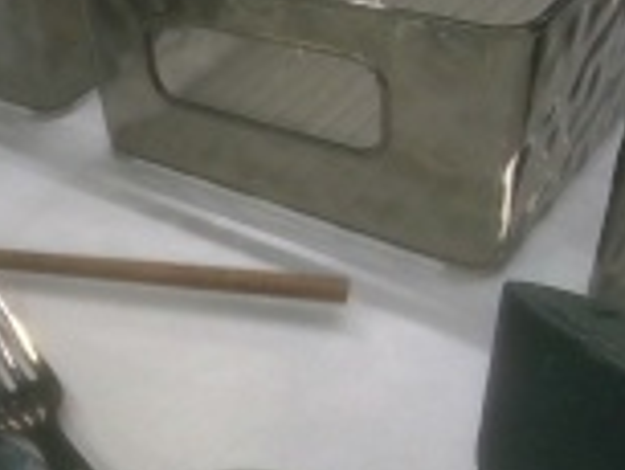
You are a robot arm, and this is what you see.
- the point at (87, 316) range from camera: 26 cm
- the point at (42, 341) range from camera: 25 cm
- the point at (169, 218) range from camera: 30 cm
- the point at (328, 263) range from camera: 28 cm
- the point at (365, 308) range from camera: 26 cm
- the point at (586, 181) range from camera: 30 cm
